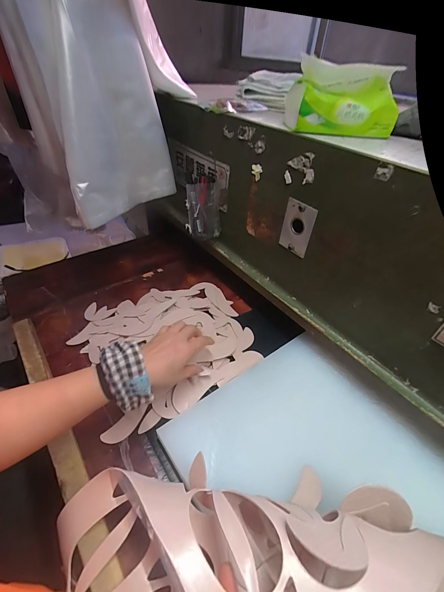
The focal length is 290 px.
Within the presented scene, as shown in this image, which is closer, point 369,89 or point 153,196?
point 369,89

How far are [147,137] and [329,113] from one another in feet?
1.251

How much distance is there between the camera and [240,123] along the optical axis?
1.603 feet

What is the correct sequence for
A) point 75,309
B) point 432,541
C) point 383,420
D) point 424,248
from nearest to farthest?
point 432,541 < point 424,248 < point 383,420 < point 75,309

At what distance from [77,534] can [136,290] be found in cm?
46.7

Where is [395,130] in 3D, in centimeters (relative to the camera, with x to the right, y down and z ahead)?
(26.6, -25.4, 43.7)

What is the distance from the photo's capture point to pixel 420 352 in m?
0.395

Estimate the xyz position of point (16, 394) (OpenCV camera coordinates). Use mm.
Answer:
(-244, 118, 339)

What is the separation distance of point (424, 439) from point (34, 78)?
0.895 metres

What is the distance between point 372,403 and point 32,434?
0.495 metres

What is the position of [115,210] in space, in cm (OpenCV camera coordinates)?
(-22.9, -18.3, 61.2)

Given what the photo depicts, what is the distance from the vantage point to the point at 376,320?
433 mm

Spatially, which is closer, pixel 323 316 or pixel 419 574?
pixel 419 574

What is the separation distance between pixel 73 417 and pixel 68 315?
1.050ft

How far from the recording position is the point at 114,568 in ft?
1.048

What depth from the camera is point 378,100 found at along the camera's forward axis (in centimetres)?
39.8

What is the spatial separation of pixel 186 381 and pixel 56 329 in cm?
31.1

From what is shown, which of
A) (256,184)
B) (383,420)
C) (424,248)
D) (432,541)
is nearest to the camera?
(432,541)

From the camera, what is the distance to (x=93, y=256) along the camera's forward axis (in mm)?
798

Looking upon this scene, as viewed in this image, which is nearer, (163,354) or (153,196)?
(163,354)

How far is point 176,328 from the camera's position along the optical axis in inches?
18.18

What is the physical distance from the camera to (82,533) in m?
0.339

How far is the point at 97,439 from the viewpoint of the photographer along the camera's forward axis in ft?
1.432
